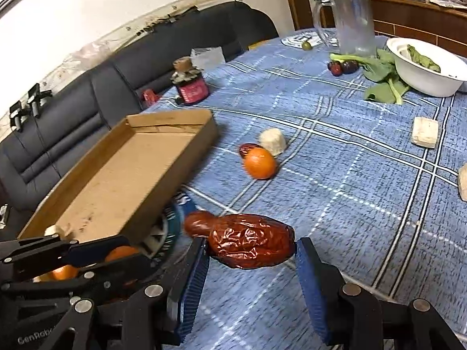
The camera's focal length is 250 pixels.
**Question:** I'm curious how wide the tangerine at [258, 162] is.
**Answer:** Probably around 3.4 cm.

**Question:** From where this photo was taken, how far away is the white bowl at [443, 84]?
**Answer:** That's 24.9 cm.

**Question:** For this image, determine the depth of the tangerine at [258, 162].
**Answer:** Its depth is about 24.4 cm.

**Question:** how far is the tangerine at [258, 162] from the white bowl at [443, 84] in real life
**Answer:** Straight line: 28.9 cm.

